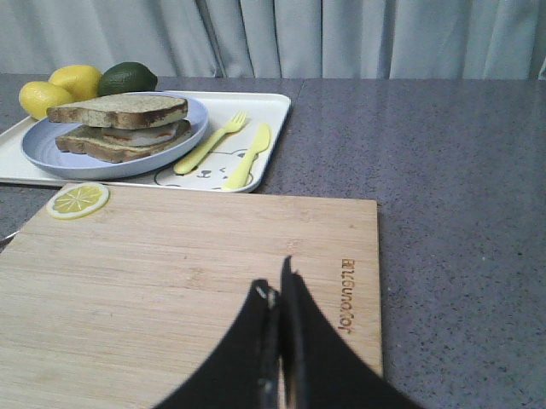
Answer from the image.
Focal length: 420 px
Is the gap between the camera and pixel column 142, row 14 smaller than 400mm?
No.
Between pixel column 283, row 36 and pixel column 321, row 369, which is at greater depth?
pixel column 283, row 36
is pixel column 398, row 77 nearer to camera compared to pixel column 91, row 331
No.
How far off is pixel column 19, row 261 from whoever took this picture? Answer in mm. No need to be exact.
359
Quick one: depth of pixel column 508, row 283? Answer in mm. No need to be exact.
331
